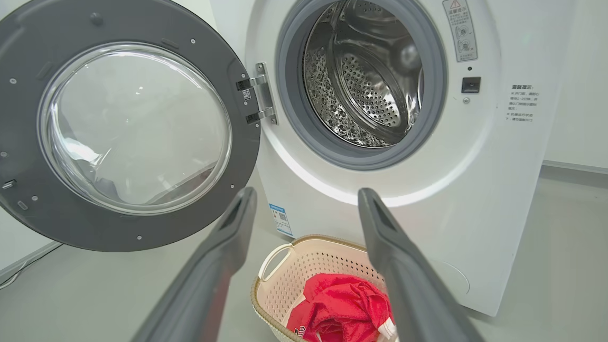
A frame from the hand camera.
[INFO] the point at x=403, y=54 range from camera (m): 0.66
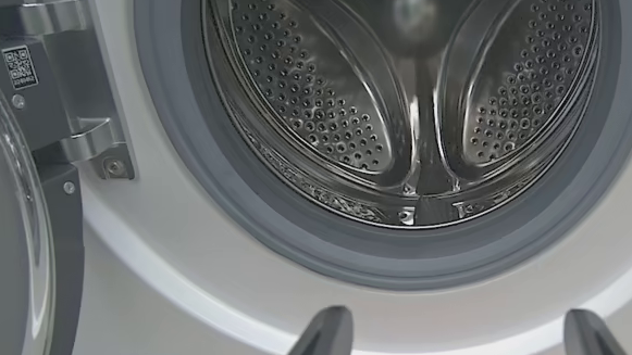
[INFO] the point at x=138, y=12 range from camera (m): 0.34
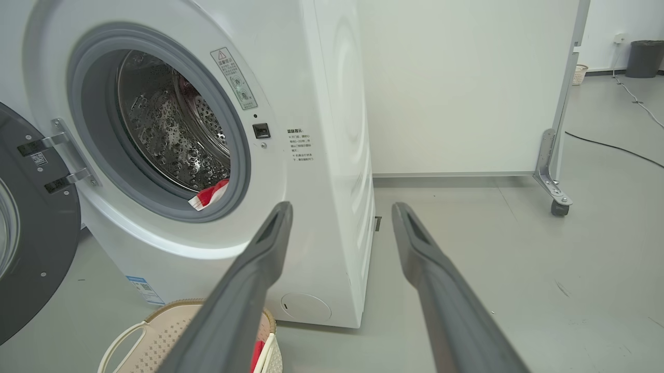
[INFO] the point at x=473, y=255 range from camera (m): 0.67
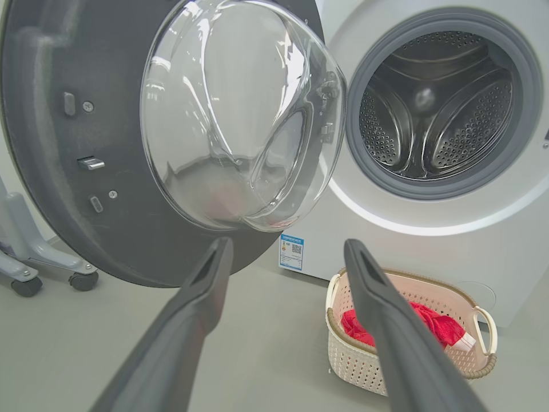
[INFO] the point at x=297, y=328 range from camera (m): 0.59
